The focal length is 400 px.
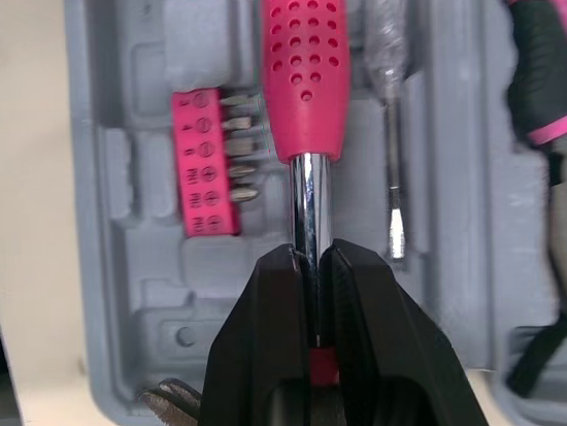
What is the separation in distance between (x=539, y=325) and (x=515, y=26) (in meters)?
0.087

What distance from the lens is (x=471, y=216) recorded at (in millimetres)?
120

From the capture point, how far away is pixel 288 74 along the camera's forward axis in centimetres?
9.9

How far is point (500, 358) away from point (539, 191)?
0.051 metres

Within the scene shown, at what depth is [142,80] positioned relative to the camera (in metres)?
0.142

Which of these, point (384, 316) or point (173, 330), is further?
point (173, 330)

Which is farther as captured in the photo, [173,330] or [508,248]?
[173,330]

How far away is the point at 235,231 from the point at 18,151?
103 millimetres

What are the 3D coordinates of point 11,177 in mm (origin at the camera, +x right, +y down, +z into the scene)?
(-112, -14, 162)

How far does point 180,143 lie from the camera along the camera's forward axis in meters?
0.130

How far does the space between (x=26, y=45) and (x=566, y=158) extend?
0.644 feet

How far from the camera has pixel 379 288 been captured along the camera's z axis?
7.1 cm

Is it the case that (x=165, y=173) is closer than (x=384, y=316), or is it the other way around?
(x=384, y=316)

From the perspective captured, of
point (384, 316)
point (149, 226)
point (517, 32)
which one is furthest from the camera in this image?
point (149, 226)

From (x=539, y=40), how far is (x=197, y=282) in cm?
12.3

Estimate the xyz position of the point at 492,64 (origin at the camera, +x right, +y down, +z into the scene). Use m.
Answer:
(0.060, -0.043, 0.117)

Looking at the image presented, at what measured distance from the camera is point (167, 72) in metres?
0.126

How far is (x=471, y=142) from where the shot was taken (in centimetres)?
11.9

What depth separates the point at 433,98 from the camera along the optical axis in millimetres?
119

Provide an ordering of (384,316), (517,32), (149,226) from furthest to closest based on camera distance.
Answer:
(149,226), (517,32), (384,316)

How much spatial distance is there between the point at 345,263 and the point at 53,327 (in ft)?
0.467

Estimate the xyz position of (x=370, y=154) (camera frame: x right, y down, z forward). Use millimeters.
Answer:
(27, -18, 125)

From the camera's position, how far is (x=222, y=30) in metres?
0.124
